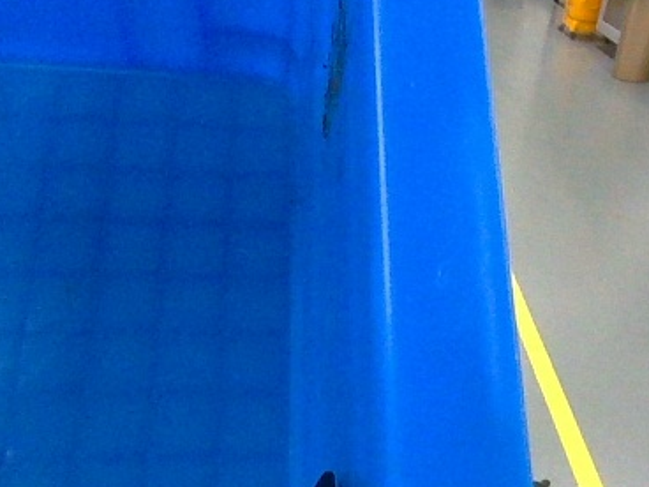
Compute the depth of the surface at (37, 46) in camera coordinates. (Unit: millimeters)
272mm, roughly.

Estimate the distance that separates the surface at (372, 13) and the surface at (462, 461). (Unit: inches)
Around 2.3in, point to point.

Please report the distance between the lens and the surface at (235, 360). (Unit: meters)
Maybe 0.234m.

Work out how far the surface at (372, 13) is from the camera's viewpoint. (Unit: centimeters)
It's 9.6cm away.

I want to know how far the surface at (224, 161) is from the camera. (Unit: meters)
About 0.267m.

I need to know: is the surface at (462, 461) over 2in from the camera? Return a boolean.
True

